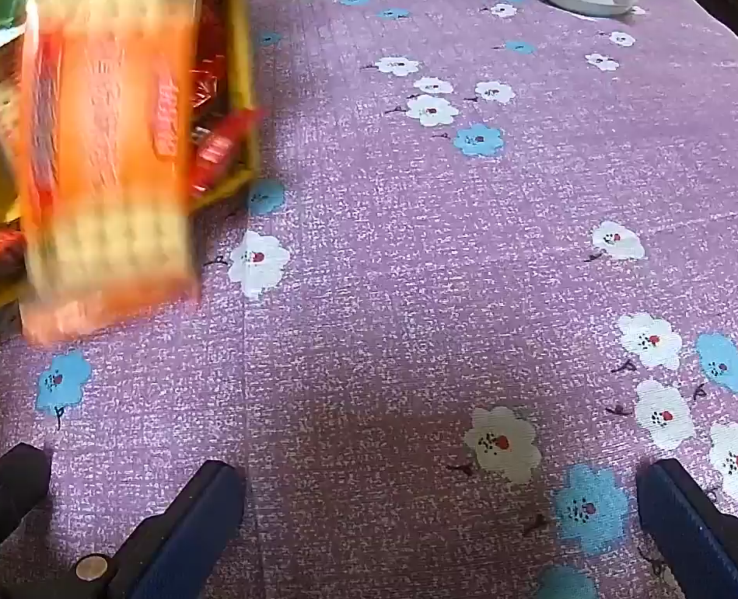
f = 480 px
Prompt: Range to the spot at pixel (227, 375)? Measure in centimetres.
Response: 13.4cm.

